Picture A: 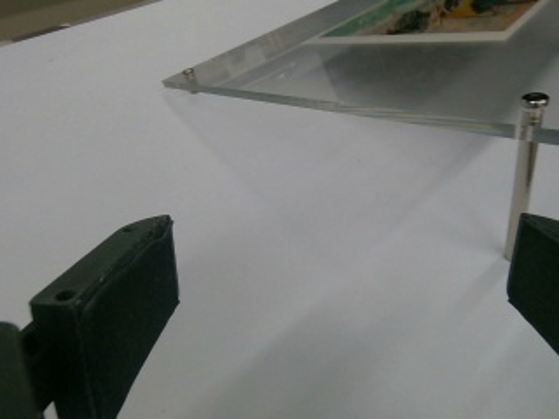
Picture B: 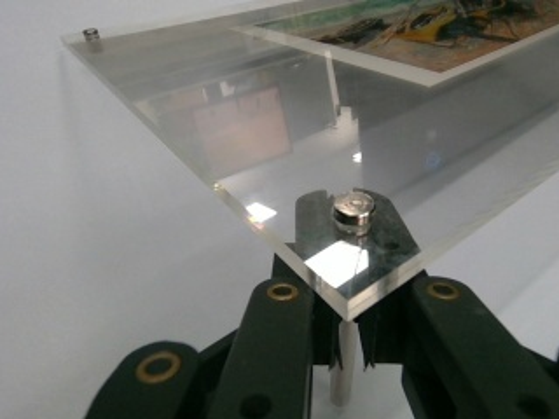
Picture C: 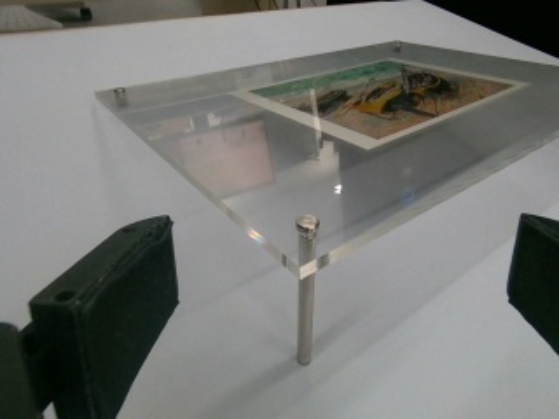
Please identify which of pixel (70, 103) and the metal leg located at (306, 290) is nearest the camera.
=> The metal leg located at (306, 290) is in front.
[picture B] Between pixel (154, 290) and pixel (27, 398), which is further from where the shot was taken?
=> Pixel (154, 290) is further away.
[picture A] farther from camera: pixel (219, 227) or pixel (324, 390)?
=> Pixel (219, 227), I'd say.
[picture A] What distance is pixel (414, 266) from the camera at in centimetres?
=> I'd estimate 15.4 centimeters.
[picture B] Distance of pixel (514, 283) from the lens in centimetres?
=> Depth: 13.7 centimeters.
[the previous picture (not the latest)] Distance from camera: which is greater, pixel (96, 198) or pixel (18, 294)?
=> Pixel (96, 198) is deeper.
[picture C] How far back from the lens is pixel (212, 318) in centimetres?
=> The camera is 17.0 centimeters from pixel (212, 318).
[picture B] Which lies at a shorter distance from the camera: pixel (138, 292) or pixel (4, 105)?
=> I'd say pixel (138, 292).
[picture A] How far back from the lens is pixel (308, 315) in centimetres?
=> Roughly 14.4 centimeters from the viewpoint.
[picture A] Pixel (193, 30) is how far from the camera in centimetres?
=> Maybe 34.6 centimeters.
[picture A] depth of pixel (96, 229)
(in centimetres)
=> I'd estimate 18.4 centimeters.
